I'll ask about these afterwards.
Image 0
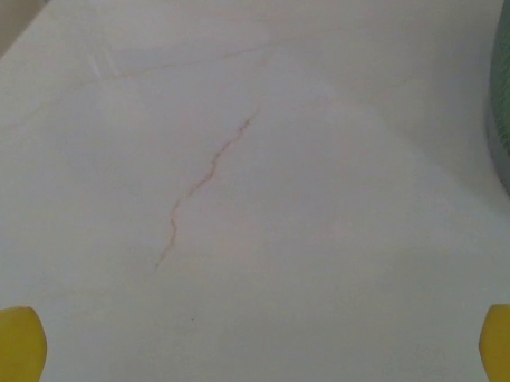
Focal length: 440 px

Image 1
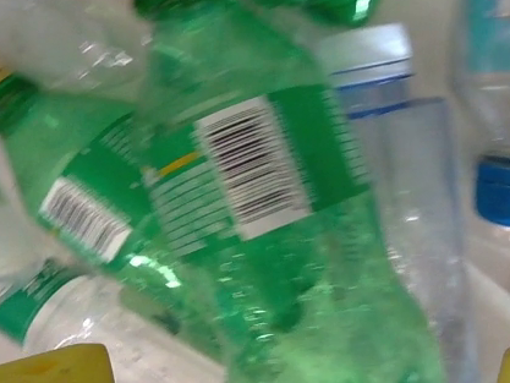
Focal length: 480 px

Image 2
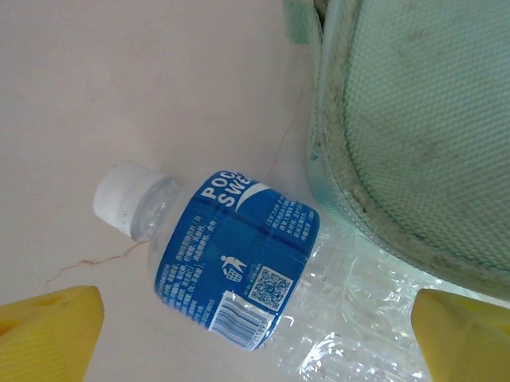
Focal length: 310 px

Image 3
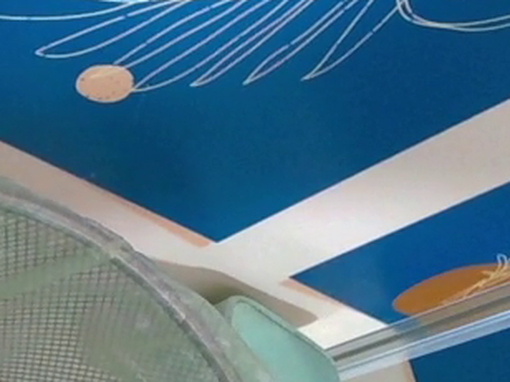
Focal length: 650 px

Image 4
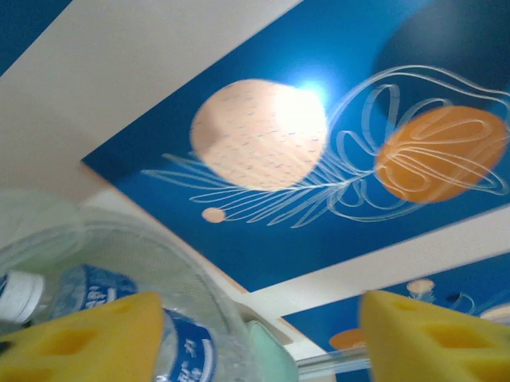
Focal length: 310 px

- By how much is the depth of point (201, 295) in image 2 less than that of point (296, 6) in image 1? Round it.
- 5 centimeters.
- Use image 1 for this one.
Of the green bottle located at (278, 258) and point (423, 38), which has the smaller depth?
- The green bottle located at (278, 258).
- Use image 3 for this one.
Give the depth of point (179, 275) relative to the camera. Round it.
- 65 centimeters.
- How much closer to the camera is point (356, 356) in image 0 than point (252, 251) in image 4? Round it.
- 41 centimeters.
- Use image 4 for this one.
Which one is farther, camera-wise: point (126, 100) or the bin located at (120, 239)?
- Point (126, 100).
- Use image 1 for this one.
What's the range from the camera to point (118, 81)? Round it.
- 21 centimeters.
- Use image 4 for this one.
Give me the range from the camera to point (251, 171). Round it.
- 44 centimeters.
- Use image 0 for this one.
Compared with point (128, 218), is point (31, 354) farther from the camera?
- No.
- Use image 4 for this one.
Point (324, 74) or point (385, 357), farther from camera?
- Point (324, 74).
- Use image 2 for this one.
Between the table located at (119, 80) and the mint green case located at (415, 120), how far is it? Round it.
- 16 centimeters.
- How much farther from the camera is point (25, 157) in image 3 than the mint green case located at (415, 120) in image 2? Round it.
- 37 centimeters.
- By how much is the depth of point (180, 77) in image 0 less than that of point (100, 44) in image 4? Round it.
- 6 centimeters.
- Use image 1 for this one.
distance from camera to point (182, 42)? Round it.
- 14 centimeters.
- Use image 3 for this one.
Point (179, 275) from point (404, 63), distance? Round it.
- 32 centimeters.
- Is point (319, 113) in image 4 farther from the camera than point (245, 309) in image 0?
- Yes.
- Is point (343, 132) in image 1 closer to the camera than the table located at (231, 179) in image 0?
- Yes.
